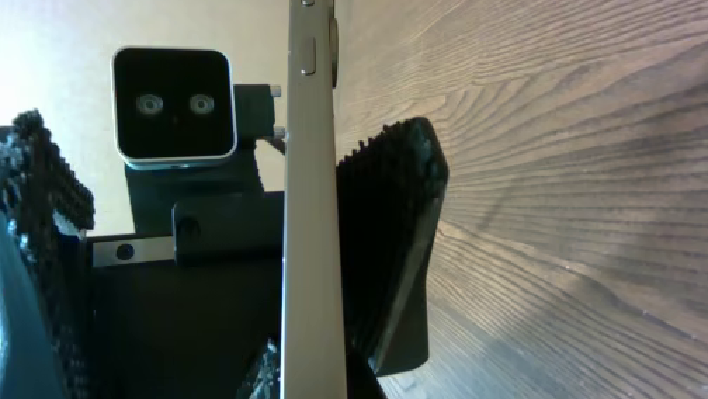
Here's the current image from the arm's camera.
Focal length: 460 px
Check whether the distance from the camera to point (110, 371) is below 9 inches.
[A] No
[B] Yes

[B]

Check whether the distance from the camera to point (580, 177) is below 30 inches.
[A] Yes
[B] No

[A]

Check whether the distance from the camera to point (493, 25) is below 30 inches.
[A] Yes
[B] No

[A]

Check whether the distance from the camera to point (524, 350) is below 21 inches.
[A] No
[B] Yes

[B]

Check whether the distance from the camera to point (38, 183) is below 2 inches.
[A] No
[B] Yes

[A]

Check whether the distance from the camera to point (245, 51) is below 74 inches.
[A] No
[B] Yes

[B]

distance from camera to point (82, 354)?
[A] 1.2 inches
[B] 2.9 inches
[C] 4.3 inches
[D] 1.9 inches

[C]

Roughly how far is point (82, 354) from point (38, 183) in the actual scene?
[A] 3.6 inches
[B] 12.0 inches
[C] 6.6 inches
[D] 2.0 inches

[D]

